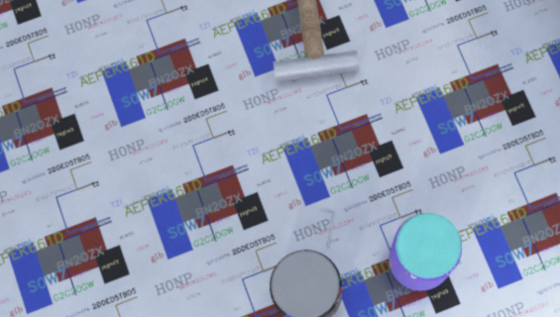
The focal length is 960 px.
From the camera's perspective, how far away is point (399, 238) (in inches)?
42.32

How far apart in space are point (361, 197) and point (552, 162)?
0.822 ft

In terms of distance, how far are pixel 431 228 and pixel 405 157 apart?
17.6 cm

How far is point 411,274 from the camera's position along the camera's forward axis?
3.551ft

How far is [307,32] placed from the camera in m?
1.25

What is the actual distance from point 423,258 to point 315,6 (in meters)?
0.39

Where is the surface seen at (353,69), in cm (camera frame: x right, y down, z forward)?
(9.6, -11.6, 124.6)

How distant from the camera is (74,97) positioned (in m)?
1.28

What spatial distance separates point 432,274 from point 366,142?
0.24m

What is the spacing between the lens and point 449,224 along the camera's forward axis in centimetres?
107.5

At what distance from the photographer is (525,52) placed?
1.25 metres

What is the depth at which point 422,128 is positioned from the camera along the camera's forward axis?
4.064ft

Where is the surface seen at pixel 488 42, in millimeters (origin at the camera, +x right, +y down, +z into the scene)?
(276, -155, 1260)

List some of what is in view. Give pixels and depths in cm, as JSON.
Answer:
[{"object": "hammer", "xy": [309, 19], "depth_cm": 125.6}, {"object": "jar", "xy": [306, 287], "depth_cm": 108.8}]

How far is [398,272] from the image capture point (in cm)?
112.9
